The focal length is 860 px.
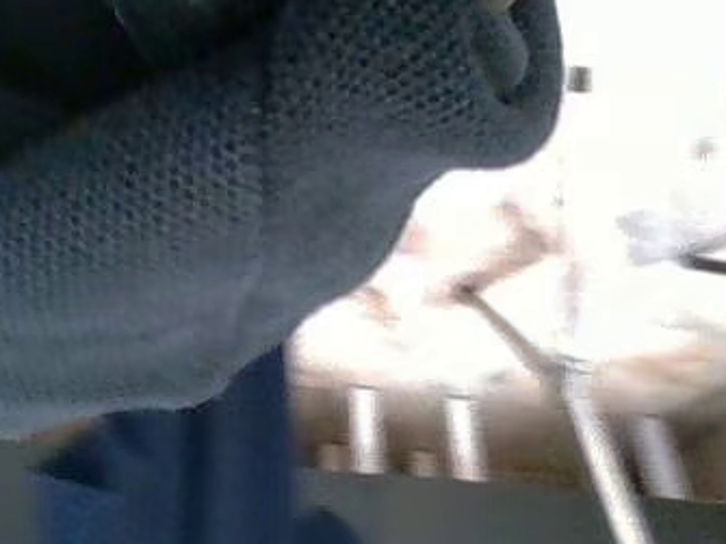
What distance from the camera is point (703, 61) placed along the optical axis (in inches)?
41.90

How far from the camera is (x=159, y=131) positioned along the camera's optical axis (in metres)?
0.061

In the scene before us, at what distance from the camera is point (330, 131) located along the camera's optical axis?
0.060 m

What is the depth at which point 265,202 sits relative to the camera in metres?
0.061

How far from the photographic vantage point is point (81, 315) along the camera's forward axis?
2.79 inches

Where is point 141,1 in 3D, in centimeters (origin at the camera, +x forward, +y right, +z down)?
(6.4, -1.7, -2.1)

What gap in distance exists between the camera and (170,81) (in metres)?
0.063

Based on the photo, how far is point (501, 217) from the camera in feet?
4.124

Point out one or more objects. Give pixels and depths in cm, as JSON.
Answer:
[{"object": "dark shirt", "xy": [68, 178], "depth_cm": 6.2}]

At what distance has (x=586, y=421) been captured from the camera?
1035mm

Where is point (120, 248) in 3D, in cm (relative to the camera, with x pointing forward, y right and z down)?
(6.1, -1.8, -0.2)
